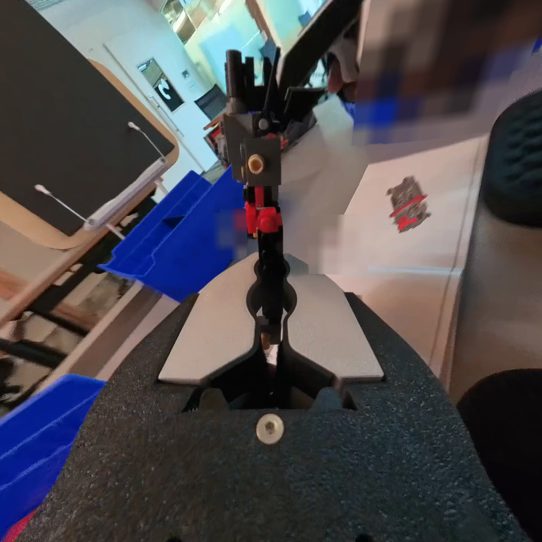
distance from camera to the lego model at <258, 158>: 8 centimetres
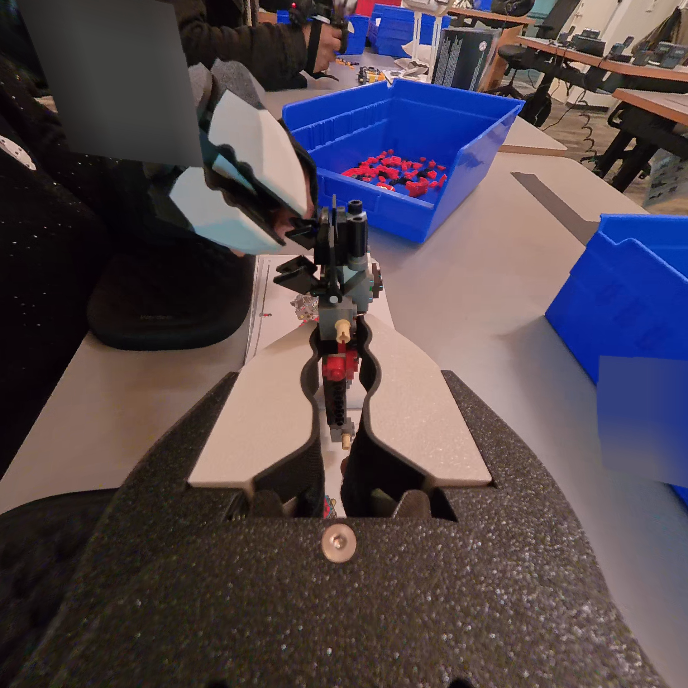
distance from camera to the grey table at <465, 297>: 31 centimetres
